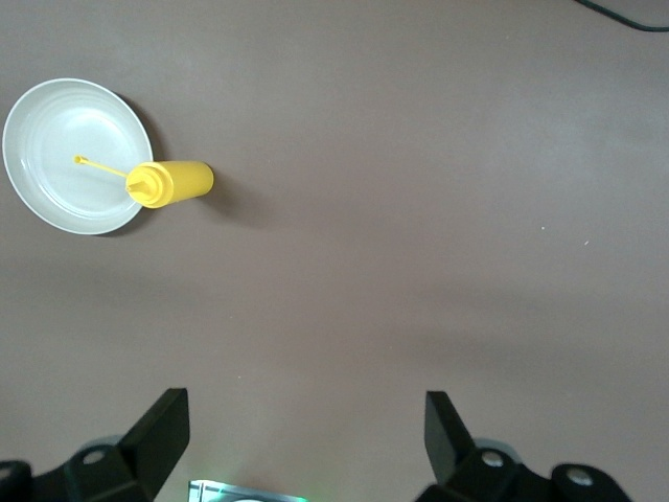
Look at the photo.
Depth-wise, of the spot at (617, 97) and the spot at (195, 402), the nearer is the spot at (617, 97).
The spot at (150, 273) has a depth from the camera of 580 mm.
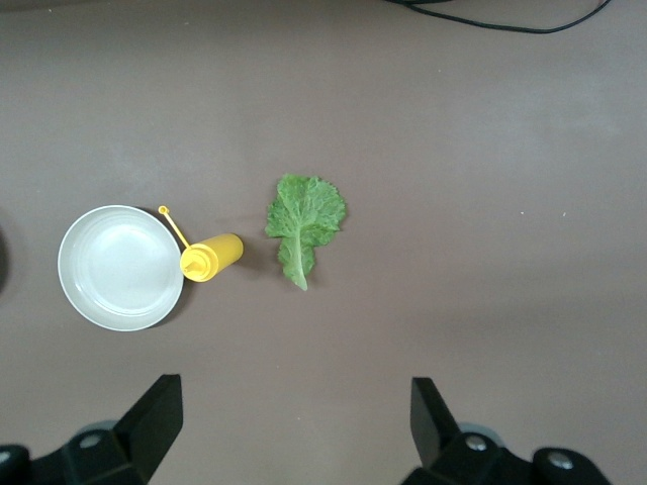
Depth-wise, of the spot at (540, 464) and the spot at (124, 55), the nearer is the spot at (540, 464).
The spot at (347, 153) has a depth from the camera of 595 mm.
